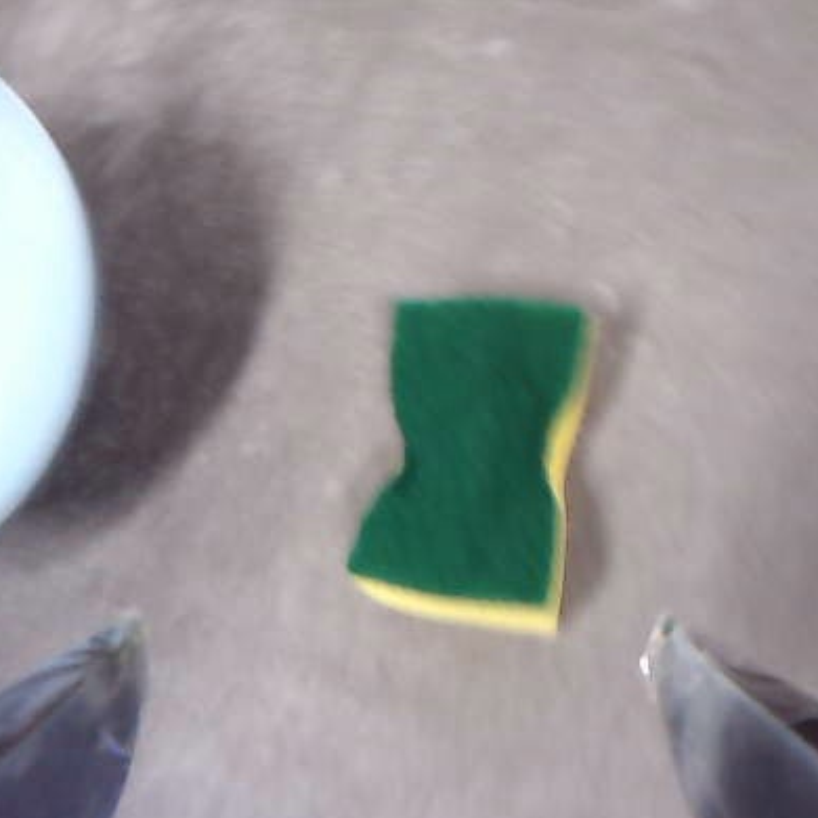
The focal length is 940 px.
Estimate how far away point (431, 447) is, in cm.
30.7
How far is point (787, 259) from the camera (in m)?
0.317
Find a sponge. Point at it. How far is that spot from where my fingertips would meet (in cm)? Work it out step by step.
Where the fingertips would meet: pixel (403, 643), depth: about 13.4 cm
Sponge: pixel (460, 542), depth: about 29.0 cm
Ahead = object depth - fingertip depth = 29.0 - 13.4 = 15.6 cm
Right of the fingertips: about 1.7 cm
Down from the fingertips: about -0.1 cm
Total distance = sqrt(ahead^2 + right^2 + down^2) = sqrt(15.6^2 + 1.7^2 + (-0.1)^2) = 15.7 cm
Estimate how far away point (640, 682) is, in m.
0.291
